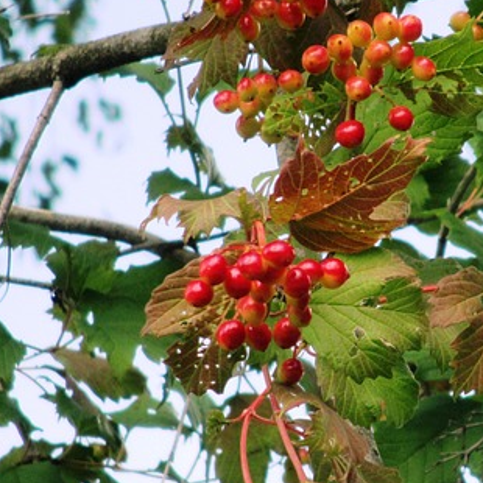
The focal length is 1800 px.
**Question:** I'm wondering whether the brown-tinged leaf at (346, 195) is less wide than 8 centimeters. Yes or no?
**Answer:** yes

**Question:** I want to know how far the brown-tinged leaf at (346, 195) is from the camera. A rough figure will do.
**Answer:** Maybe 56 centimeters.

